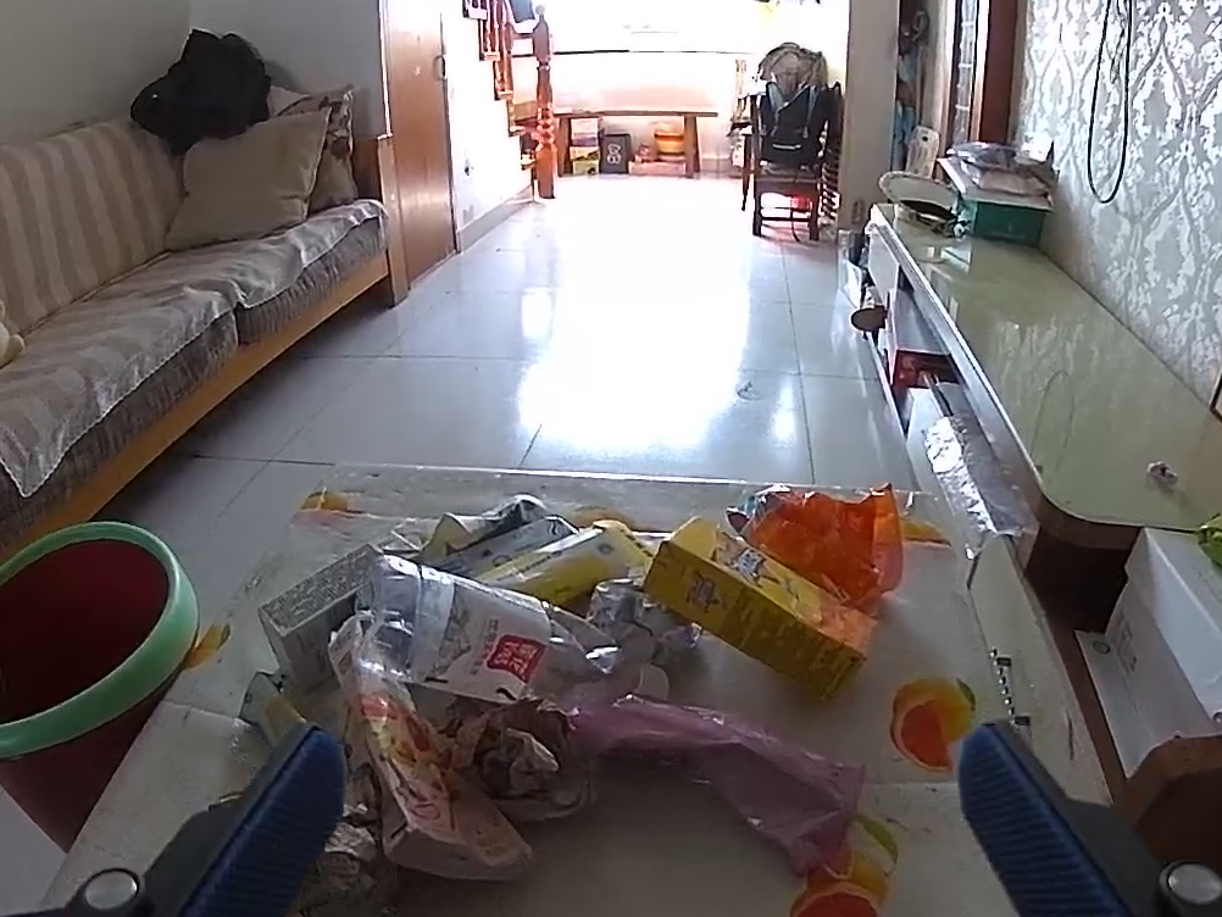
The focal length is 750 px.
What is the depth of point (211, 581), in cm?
116.4
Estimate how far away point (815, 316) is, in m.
2.259
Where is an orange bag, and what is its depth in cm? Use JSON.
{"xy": [843, 545], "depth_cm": 48.1}
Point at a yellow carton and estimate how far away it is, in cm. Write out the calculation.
Position in the image: (707, 578)
Edges: (660, 545), (857, 668)
Size in the image = √((857 - 660)² + (668 - 545)²) = 232 px
Physical size ≈ 12.7 cm
Distance from the camera = focal length · physical size / size in the image = 750 · 12.7 / 232 = 41.1 cm
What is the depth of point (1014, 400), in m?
0.869
